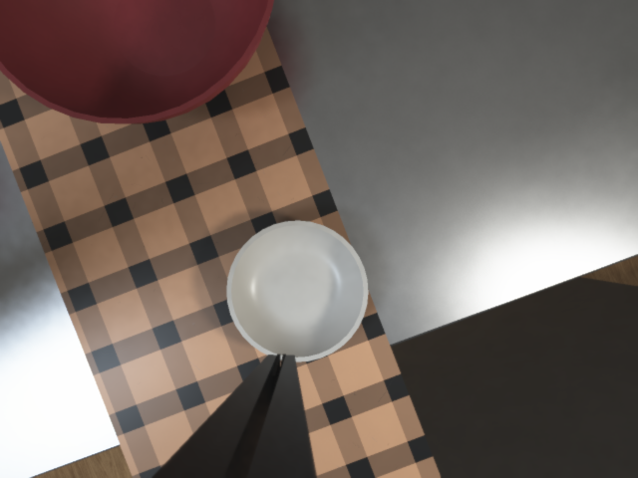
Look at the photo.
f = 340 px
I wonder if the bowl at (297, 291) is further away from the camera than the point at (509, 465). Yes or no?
no
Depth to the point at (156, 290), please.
approximately 23.4 cm
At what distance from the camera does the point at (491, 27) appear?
approximately 23.1 cm
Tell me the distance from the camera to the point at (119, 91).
approximately 22.0 cm
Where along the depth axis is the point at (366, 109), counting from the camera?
approximately 23.2 cm
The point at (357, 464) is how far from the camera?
approximately 23.4 cm
